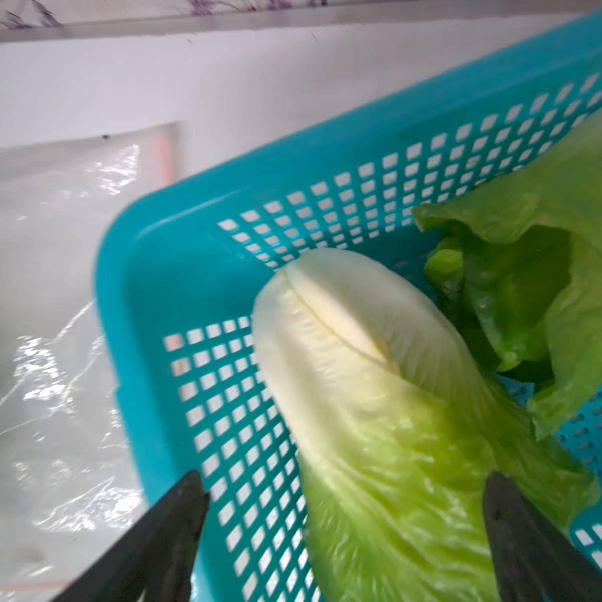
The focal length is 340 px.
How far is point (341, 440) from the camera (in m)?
0.145
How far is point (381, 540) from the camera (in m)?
0.142
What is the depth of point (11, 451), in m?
0.246
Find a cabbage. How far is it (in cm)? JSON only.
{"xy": [402, 425], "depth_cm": 13.8}
